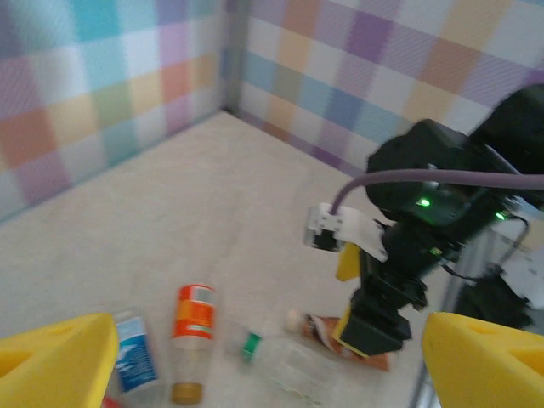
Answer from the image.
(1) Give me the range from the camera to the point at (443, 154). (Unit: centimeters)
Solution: approximately 21.8 centimeters
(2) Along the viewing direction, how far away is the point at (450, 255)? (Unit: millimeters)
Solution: approximately 290 millimeters
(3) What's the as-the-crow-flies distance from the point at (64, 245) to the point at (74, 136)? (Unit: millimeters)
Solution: approximately 220 millimeters
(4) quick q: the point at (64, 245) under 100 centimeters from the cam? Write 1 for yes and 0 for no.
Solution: 1
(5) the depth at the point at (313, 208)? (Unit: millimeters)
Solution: approximately 335 millimeters
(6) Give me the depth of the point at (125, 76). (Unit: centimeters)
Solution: approximately 67.8 centimeters
